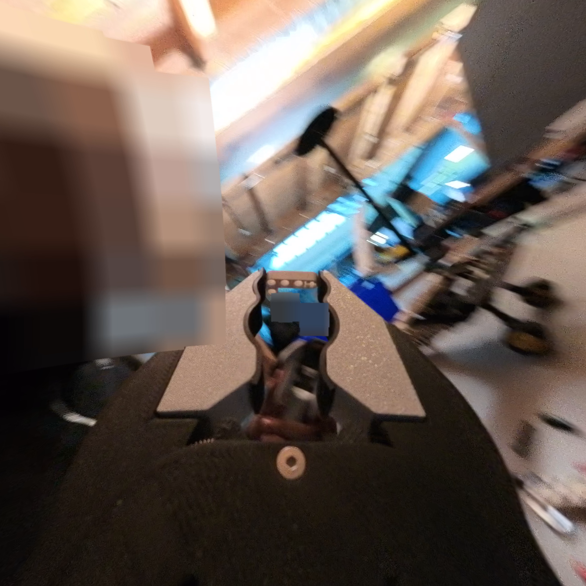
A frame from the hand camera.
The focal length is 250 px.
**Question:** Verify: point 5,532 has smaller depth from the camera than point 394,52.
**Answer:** Yes

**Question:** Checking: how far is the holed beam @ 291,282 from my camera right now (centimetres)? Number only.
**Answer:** 14.4

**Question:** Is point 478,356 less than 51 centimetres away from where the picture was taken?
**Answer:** Yes

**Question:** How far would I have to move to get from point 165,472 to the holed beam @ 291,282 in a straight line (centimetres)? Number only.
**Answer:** 10.7

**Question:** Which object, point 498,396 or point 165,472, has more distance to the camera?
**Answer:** point 498,396

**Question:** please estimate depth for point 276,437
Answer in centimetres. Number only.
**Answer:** 26.9

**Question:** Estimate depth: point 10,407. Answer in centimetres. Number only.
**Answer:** 21.0

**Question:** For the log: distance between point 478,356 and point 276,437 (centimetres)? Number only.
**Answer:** 23.4

